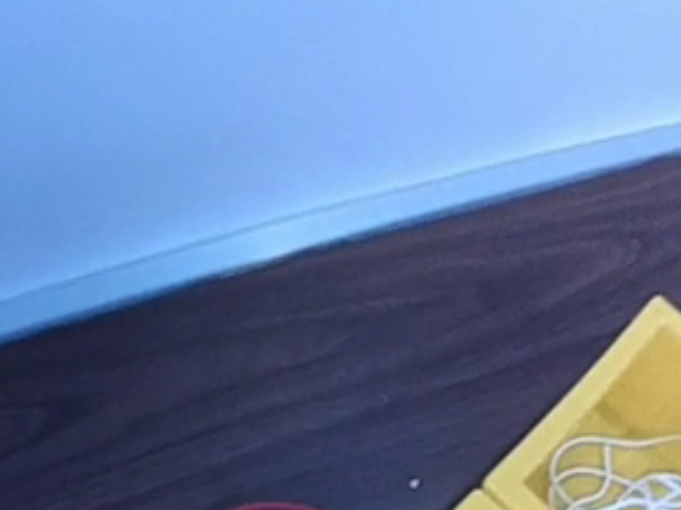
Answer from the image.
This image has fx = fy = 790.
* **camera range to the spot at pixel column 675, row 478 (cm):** 32
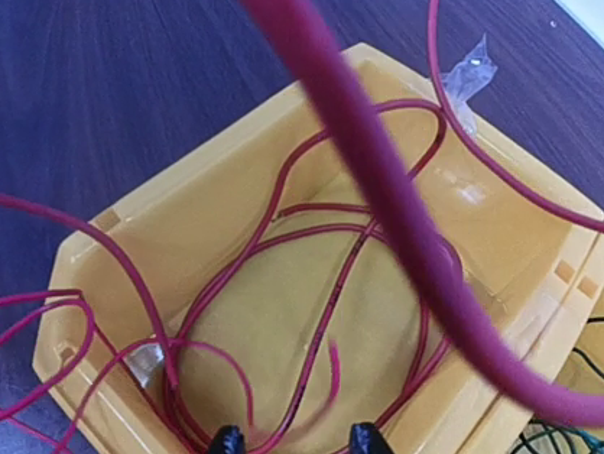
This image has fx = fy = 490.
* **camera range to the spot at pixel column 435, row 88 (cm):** 17
